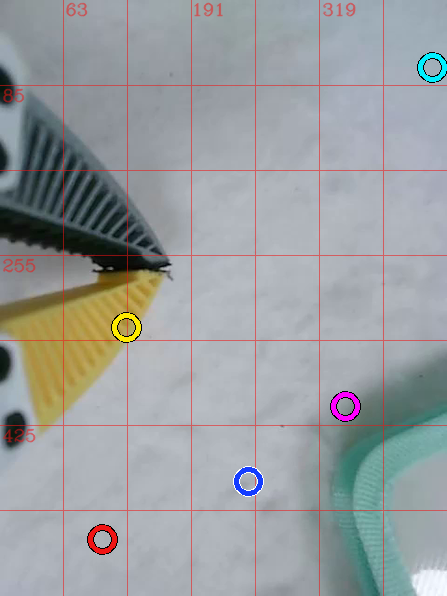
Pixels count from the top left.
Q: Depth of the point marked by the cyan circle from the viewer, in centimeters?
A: 18.3
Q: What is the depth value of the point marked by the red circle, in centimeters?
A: 12.4
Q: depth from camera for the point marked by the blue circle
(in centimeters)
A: 13.4
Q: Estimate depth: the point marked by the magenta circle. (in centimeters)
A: 14.4
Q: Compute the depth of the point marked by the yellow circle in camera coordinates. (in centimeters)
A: 11.1
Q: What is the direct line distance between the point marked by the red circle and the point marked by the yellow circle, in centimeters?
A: 6.6
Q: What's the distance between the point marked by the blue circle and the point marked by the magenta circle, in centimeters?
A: 4.1
